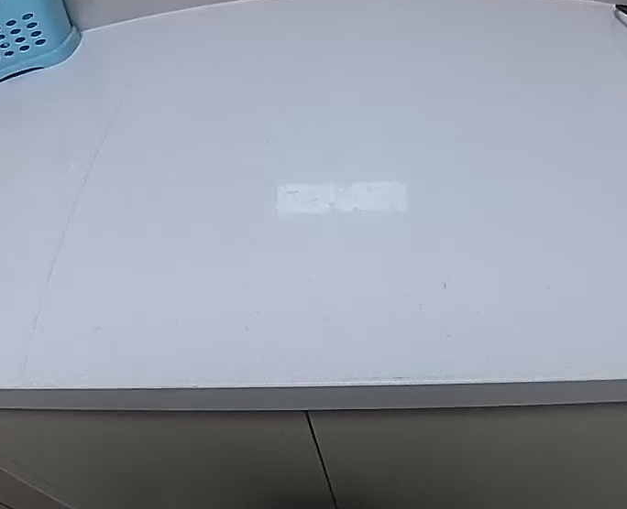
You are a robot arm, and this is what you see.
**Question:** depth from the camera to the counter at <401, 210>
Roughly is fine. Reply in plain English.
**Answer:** 43 centimeters, roughly.

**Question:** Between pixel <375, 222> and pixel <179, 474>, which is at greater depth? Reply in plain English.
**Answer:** My answer is pixel <179, 474>.

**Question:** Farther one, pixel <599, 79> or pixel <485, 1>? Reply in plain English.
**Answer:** Pixel <485, 1> is the farther one.

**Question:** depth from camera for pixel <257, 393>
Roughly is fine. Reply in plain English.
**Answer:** Looks like 35 centimeters.

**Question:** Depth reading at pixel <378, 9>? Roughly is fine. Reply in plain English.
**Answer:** 64 centimeters or so.

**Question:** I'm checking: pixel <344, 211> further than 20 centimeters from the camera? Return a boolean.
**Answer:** true

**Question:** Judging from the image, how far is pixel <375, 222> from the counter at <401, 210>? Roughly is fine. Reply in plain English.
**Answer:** About 2 centimeters, straight-line.

